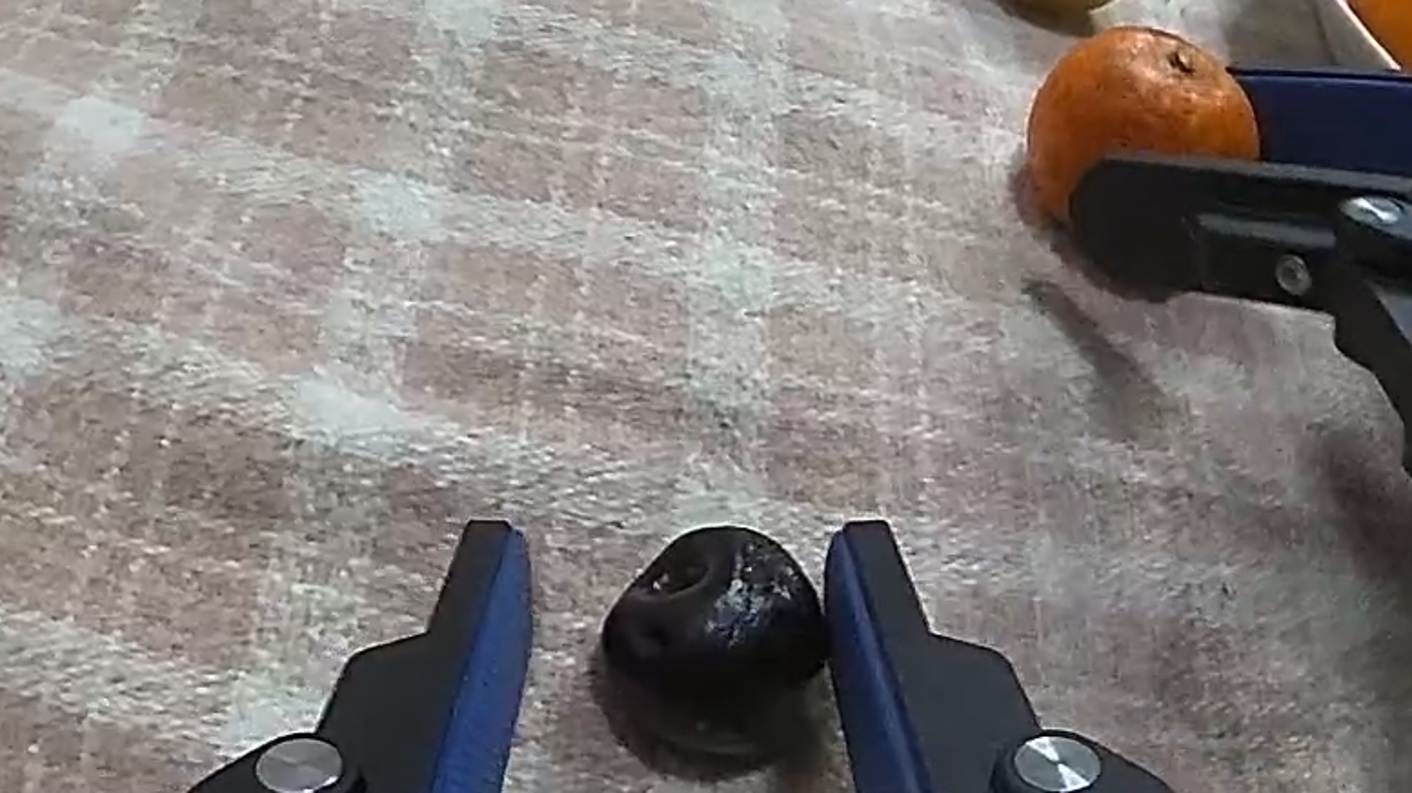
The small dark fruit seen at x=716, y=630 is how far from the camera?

0.111 m

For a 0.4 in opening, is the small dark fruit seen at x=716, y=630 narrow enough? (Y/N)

N

